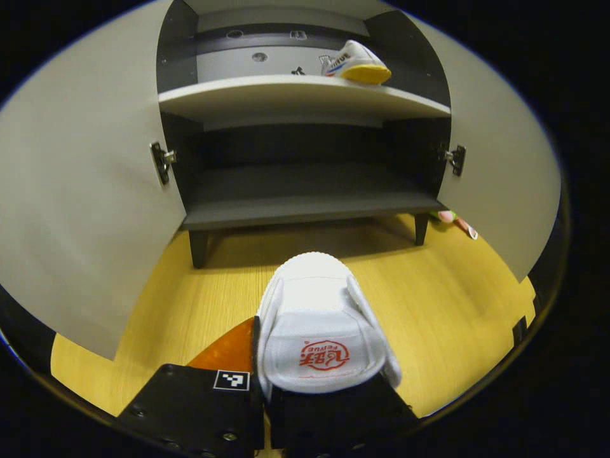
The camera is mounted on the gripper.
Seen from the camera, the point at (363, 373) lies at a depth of 80 millimeters.
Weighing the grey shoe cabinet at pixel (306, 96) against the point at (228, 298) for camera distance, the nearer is the grey shoe cabinet at pixel (306, 96).
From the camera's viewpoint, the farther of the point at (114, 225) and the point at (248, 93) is the point at (248, 93).
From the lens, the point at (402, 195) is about 321 millimeters away.
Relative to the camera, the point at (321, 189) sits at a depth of 326 millimeters.
